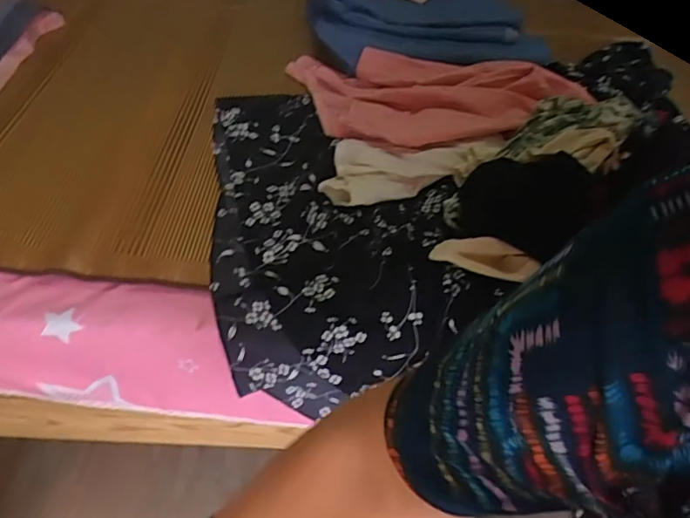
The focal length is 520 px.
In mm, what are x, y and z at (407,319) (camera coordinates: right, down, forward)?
(84, 82, 703)

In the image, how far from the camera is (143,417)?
2.938ft

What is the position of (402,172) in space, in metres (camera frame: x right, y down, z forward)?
(0.096, -0.146, 0.873)

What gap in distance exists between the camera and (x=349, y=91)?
106.3 centimetres

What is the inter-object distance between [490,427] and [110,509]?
1.04 m

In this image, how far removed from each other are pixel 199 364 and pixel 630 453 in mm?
639

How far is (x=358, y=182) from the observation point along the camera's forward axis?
0.87 meters

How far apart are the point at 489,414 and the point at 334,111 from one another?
87.6cm

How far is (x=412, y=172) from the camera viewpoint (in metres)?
0.87

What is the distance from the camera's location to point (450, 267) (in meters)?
0.73

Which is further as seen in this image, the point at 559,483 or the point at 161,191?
the point at 161,191

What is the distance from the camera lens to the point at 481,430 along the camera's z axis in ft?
0.81

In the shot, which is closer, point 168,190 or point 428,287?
point 428,287

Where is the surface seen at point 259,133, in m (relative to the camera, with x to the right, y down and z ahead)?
(-0.158, -0.231, 0.957)

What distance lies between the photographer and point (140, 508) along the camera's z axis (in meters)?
1.05

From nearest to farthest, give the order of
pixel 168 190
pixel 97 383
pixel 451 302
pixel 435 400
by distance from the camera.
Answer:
pixel 435 400, pixel 451 302, pixel 97 383, pixel 168 190

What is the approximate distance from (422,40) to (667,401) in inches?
40.77

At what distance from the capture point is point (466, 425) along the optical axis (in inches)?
10.03

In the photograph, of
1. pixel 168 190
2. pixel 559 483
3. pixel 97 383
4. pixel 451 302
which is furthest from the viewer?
pixel 168 190

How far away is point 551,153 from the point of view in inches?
29.72

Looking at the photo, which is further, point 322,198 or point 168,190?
point 168,190

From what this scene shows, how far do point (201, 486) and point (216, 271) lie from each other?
58.4cm

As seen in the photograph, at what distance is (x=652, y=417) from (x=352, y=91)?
956 mm
